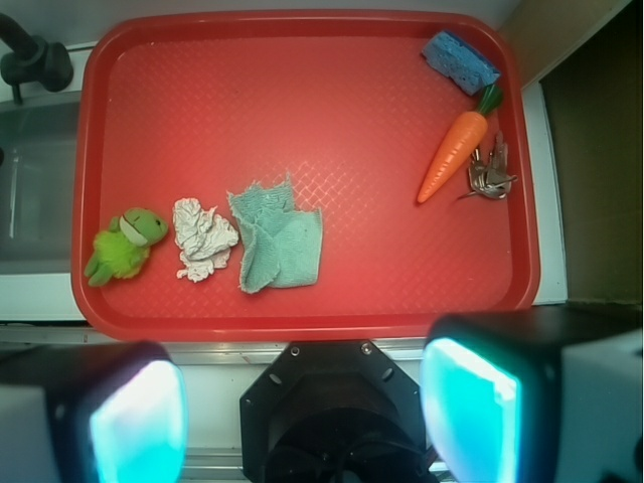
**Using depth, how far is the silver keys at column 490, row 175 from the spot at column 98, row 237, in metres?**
It's about 0.354 m.

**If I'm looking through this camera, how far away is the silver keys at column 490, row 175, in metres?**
It's 0.298 m away.

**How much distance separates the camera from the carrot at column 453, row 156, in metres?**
It's about 0.287 m away.

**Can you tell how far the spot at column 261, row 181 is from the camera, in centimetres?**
30.3 cm or so.

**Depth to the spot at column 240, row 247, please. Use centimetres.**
I'd estimate 29.5 cm.

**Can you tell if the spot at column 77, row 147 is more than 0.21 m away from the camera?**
Yes.

